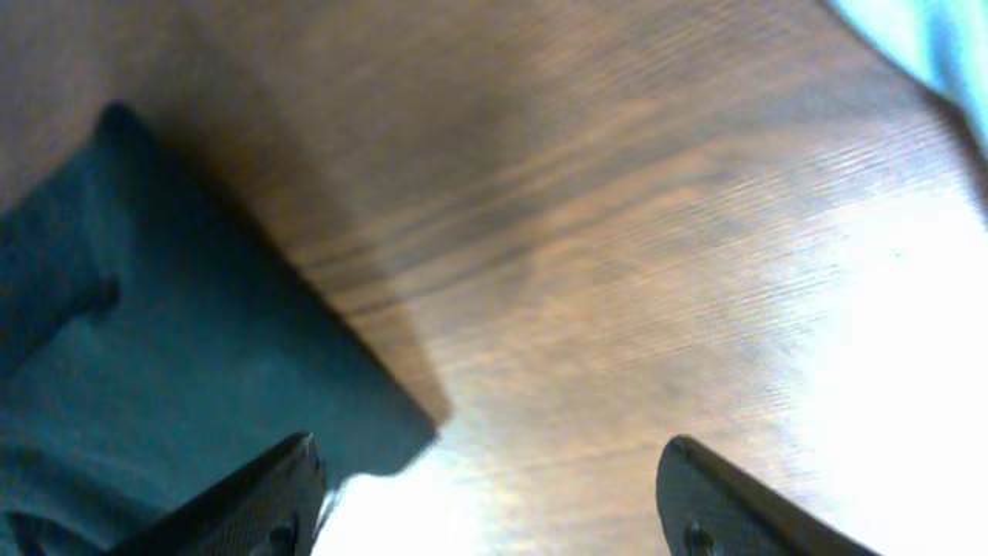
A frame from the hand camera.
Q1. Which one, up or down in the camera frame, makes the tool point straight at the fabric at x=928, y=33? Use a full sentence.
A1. To line up on the fabric at x=928, y=33, the camera view shows the gripper should go up.

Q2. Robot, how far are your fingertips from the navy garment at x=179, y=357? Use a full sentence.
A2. Measured at the fingertips, my distance to the navy garment at x=179, y=357 is 0.136 metres.

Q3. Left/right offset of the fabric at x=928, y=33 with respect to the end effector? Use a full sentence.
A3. The left/right gap between the gripper fingers and the fabric at x=928, y=33 measures 0.090 metres right.

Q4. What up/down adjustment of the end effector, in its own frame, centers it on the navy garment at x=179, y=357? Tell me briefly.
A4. Shift 0.028 metres down.

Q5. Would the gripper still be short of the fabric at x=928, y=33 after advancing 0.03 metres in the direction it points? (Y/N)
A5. Y

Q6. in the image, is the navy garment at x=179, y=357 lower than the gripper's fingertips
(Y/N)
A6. N.

